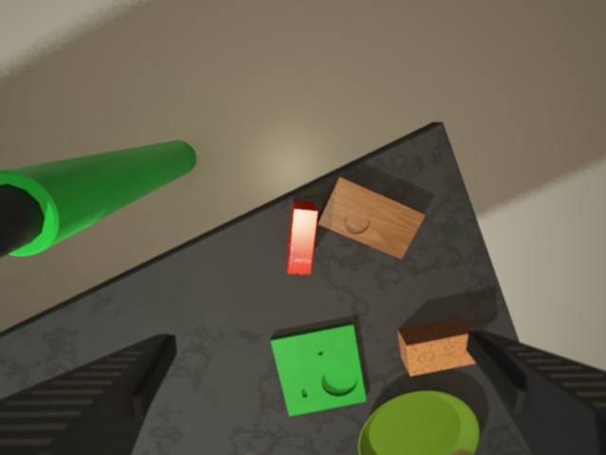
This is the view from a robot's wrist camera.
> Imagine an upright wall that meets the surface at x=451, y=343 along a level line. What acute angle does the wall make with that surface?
90 deg
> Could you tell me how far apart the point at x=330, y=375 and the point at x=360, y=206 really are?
22.6 cm
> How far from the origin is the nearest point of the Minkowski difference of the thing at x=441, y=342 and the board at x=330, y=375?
5.4 cm
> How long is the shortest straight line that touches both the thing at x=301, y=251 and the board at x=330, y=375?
9.0 cm
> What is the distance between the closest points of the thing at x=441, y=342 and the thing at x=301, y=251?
14.6 cm
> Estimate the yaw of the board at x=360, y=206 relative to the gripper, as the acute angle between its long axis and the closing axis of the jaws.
24 deg
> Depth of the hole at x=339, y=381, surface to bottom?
0.6 cm
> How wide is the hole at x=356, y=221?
2.8 cm
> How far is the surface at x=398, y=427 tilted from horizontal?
0 deg
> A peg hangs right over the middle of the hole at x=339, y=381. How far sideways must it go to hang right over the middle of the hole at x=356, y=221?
21.1 cm
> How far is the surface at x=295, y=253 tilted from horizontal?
0 deg
